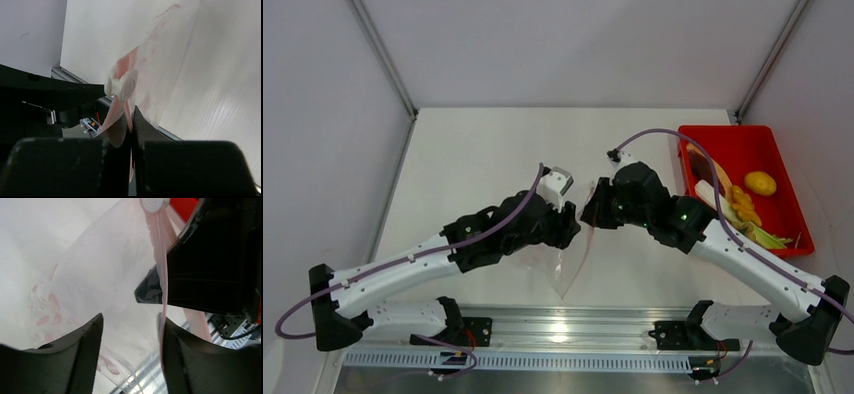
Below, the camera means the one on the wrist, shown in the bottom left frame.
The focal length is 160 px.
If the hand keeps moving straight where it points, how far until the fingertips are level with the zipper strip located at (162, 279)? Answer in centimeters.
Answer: Estimated 1.0 cm.
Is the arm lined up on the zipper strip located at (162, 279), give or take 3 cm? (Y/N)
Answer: N
